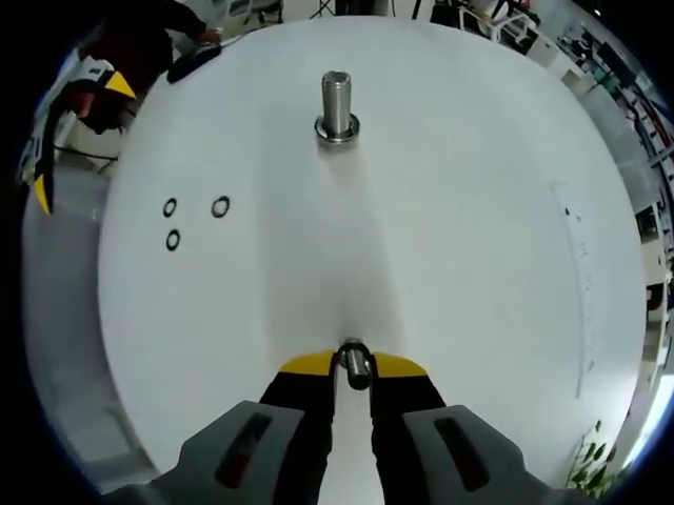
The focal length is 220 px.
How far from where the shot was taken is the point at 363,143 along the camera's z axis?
17.2cm

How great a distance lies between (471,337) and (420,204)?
110 mm

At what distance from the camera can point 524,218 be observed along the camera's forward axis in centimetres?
16.3

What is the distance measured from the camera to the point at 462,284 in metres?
0.150

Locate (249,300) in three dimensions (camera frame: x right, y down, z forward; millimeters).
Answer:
(-68, 30, 146)

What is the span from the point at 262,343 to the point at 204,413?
9.6cm

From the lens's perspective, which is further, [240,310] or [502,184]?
[502,184]

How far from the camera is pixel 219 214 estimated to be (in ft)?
0.520

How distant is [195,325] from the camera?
5.55 inches

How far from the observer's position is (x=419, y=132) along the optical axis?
0.580 feet

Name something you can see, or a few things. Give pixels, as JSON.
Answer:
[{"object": "small silvery bolt", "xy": [357, 361]}]

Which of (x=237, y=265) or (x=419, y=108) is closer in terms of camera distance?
(x=237, y=265)

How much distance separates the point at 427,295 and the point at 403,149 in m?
0.121

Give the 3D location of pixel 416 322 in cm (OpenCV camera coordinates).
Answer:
(5.0, 4.5, 14.5)

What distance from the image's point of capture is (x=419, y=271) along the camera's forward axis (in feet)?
0.498

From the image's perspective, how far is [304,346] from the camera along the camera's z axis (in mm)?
141

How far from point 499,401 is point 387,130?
0.264 m
